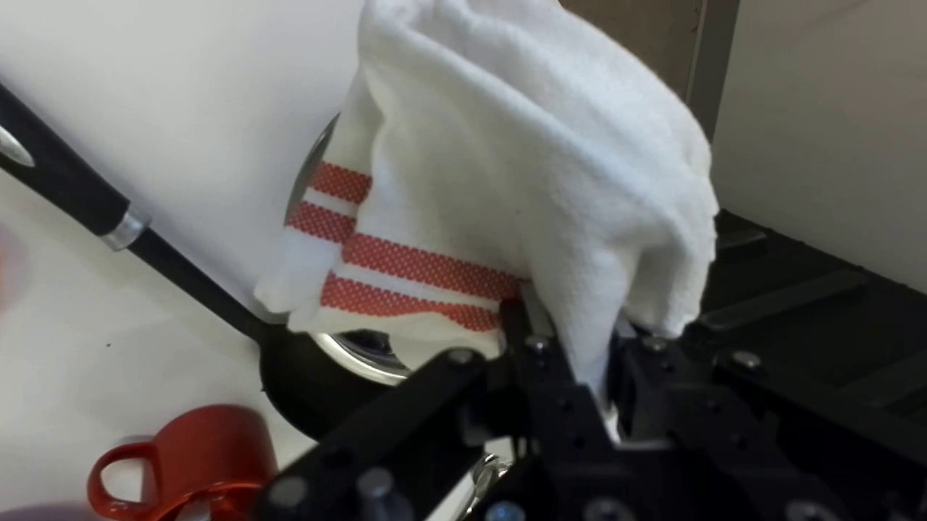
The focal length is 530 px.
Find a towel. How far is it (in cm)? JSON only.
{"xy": [513, 172], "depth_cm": 13.8}
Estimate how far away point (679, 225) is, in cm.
13.2
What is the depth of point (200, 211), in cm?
31.3
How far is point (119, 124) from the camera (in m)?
0.279
